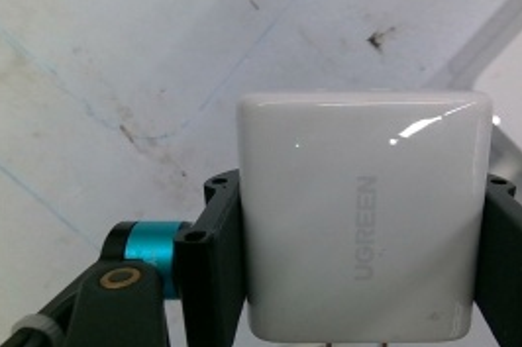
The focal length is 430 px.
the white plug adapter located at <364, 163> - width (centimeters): 5
